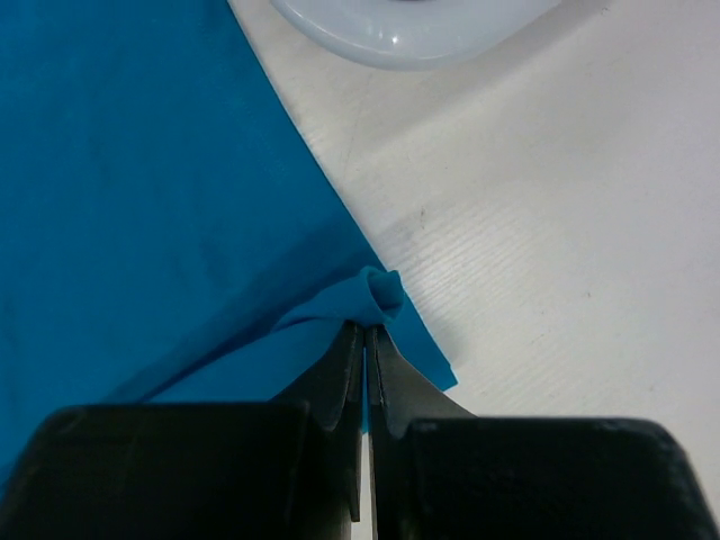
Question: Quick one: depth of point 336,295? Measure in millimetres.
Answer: 172mm

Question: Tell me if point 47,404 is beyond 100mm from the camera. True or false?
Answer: True

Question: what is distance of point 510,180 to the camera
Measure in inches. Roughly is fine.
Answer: 8in

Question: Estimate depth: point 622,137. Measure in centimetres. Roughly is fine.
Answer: 21cm

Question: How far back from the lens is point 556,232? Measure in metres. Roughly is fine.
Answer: 0.22m

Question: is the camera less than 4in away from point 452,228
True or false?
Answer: False

